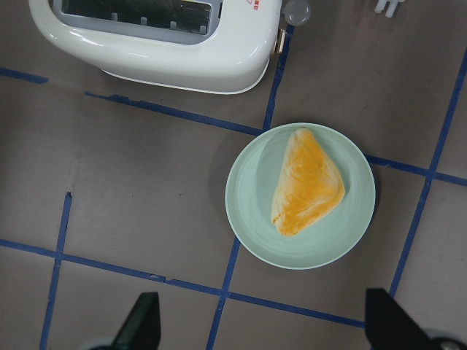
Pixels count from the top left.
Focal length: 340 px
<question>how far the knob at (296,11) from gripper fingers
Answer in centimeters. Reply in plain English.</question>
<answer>The gap between the jaw tips and the knob at (296,11) is about 25.8 cm.</answer>
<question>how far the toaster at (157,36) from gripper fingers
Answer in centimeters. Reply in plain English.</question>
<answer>The gap between the jaw tips and the toaster at (157,36) is about 24.0 cm.</answer>
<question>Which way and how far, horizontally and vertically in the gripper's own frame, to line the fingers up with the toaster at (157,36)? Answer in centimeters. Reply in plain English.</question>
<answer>In the tool frame, pointing the fingers straight at the toaster at (157,36) calls for a shift of 8.0 cm to the left and 16.7 cm up.</answer>
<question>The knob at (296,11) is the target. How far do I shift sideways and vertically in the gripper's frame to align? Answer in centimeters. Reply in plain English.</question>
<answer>The in-plane displacement from the gripper axis to the knob at (296,11) amounts to 4.4 cm to the right and 19.4 cm up.</answer>
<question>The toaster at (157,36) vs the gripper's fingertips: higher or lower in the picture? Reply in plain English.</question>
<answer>In the picture, the toaster at (157,36) appears higher than the gripper's fingertips.</answer>
